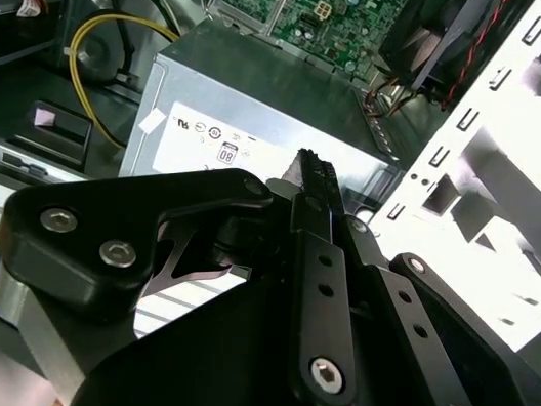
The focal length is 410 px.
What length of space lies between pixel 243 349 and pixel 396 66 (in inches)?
8.55

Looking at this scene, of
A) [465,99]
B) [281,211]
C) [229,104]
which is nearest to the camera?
[281,211]

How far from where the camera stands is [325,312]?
2.94 inches

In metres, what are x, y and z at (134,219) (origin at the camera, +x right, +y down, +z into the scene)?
(-0.028, 0.003, 0.084)

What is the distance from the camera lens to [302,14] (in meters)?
0.306

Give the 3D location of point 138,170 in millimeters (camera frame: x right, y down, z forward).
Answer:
(-74, -18, 231)

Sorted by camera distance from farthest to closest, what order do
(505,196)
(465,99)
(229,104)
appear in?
(505,196) → (229,104) → (465,99)

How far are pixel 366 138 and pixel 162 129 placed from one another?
0.379 ft

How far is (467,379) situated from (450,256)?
39.6 cm

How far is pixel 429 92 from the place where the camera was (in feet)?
0.669

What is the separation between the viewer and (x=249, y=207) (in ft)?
0.364

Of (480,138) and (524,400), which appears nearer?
(524,400)

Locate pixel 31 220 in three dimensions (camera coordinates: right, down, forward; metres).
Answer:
(-0.043, 0.003, 0.073)

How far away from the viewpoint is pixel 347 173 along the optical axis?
0.224 m

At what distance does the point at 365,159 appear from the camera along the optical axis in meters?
0.219

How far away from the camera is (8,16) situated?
10.34 inches

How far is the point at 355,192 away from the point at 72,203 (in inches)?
6.73

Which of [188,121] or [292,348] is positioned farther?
[188,121]

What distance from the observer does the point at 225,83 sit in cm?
20.5

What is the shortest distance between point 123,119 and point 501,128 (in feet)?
1.089

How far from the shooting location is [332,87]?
0.305 m

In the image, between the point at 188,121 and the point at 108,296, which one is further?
the point at 188,121
